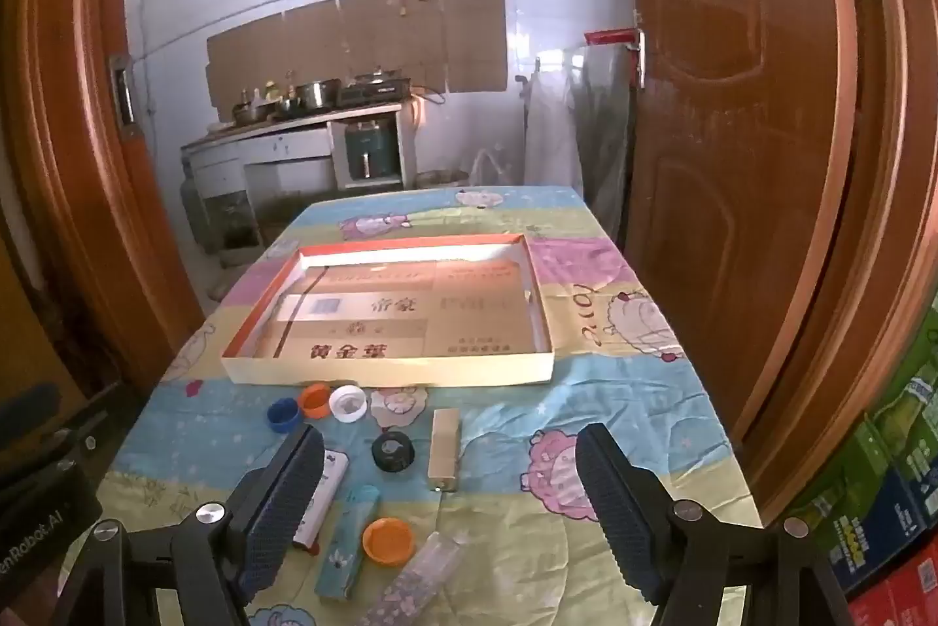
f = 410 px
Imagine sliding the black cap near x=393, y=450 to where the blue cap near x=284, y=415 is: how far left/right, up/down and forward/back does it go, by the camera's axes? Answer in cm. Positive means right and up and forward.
-9.7, 1.3, 3.7
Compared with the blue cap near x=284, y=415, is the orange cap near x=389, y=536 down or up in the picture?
down
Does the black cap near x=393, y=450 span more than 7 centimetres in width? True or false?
false
